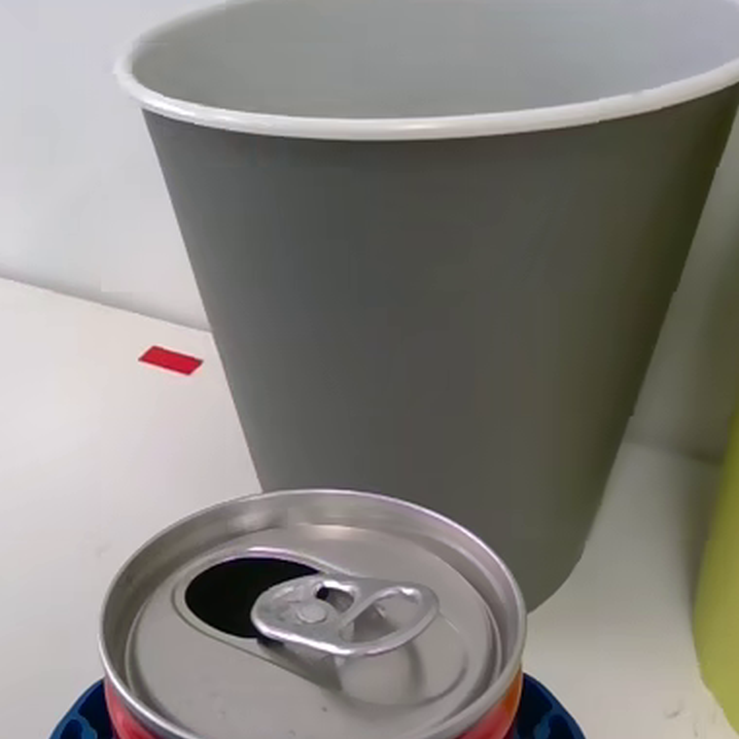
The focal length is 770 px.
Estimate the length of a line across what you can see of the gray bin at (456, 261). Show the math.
Actual size ≈ 18.2 cm
Opposite edges: (135, 102), (665, 310)
Size in pixels = √((665 - 135)² + (310 - 102)²) = 569 px
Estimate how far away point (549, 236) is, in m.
0.20
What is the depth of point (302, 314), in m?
0.23
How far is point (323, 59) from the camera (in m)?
0.33
